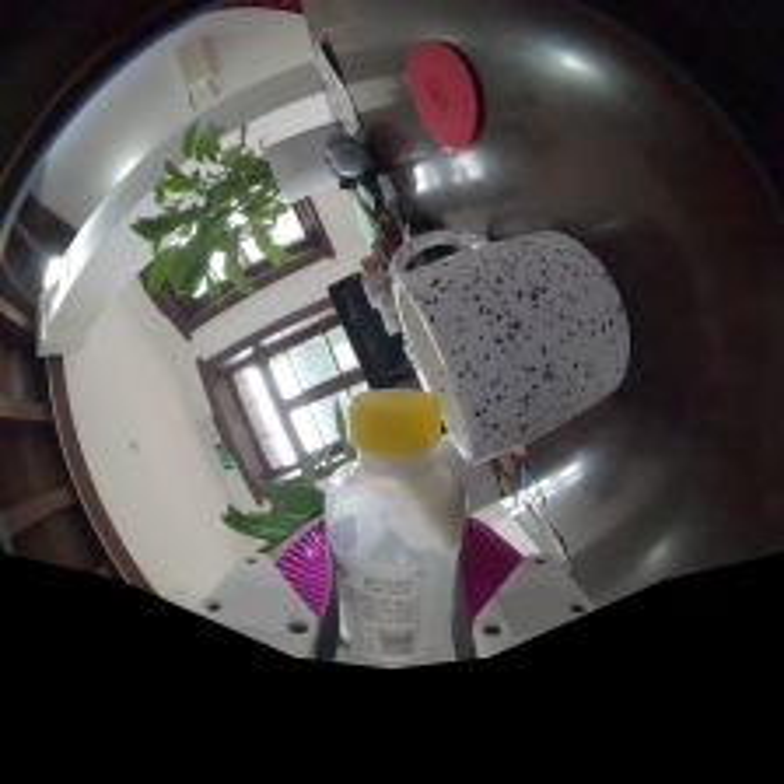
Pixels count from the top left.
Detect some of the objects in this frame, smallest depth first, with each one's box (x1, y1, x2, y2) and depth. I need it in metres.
- white speckled mug: [392, 231, 630, 462]; 0.094 m
- green potted plant: [133, 122, 298, 304]; 0.455 m
- green potted plant: [224, 402, 357, 553]; 0.477 m

